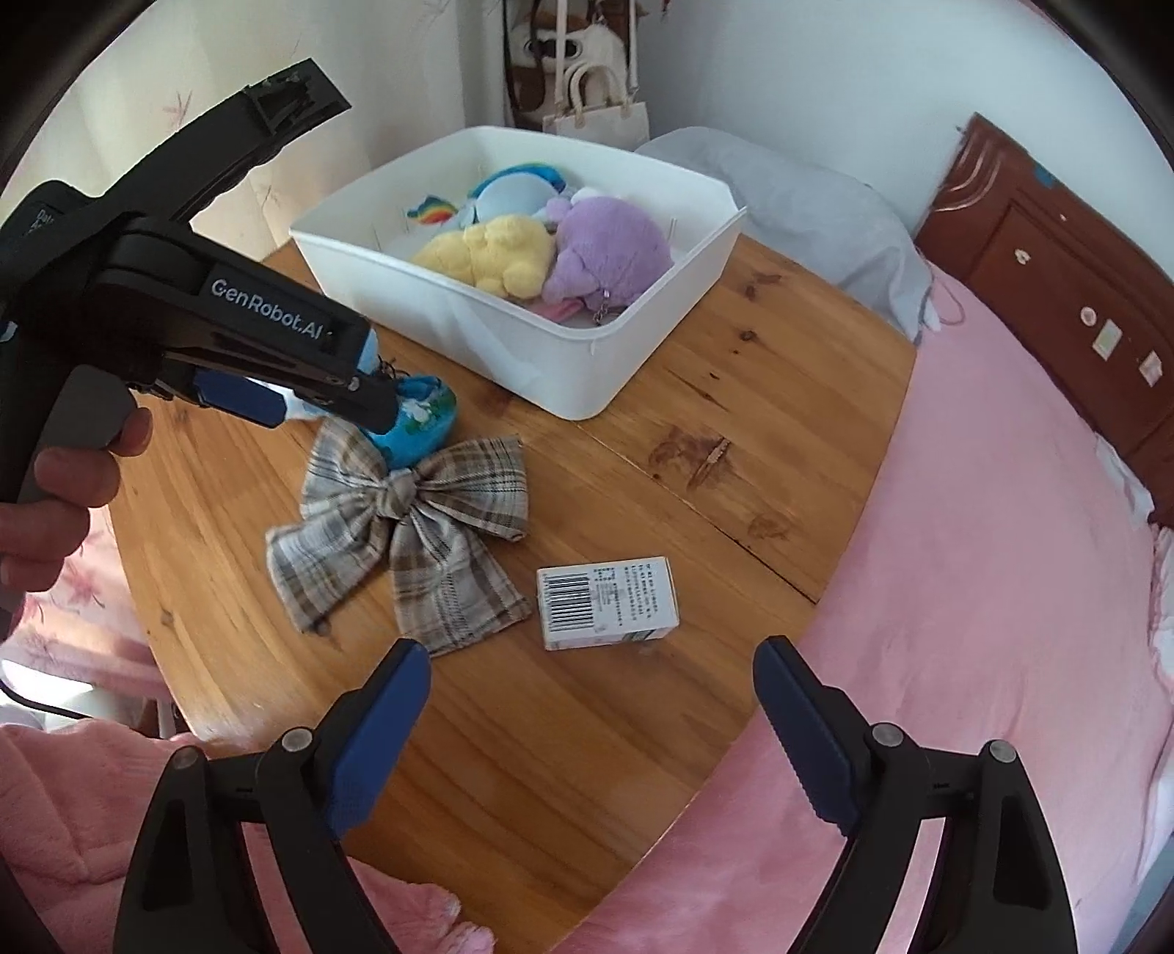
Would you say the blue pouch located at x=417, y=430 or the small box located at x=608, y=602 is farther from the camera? The blue pouch
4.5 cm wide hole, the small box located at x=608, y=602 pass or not Yep
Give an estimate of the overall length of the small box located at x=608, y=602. 58 mm
